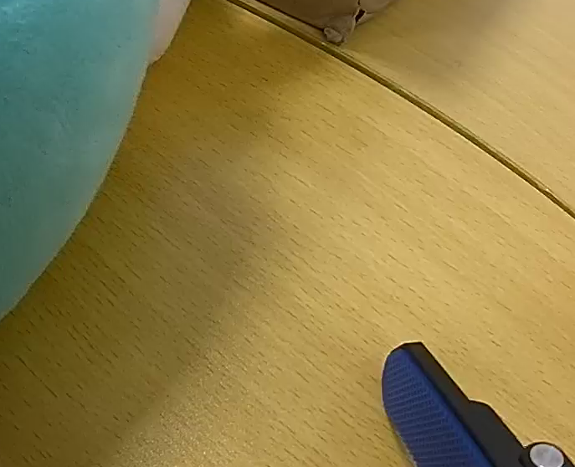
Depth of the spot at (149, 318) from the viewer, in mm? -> The spot at (149, 318) sits about 120 mm away.
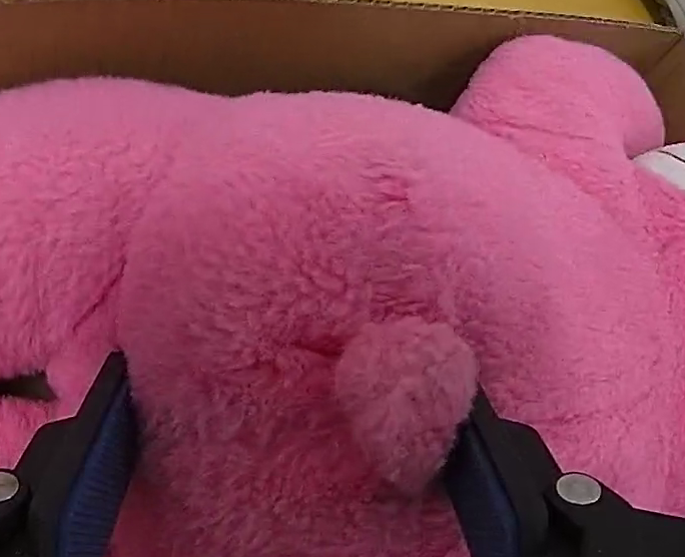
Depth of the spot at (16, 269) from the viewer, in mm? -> The spot at (16, 269) sits about 113 mm away.
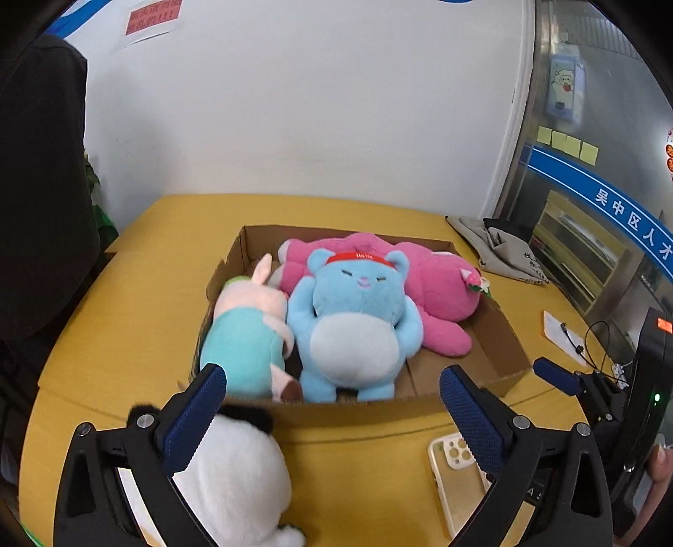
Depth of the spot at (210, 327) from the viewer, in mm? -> The spot at (210, 327) sits about 291 mm away.
